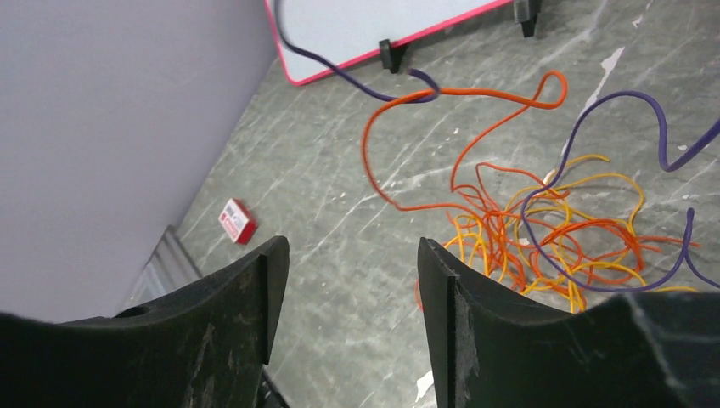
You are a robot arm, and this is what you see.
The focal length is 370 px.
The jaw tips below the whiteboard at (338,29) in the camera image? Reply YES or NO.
YES
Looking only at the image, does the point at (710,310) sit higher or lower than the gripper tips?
lower
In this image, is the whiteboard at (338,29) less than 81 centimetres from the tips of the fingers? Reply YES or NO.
YES
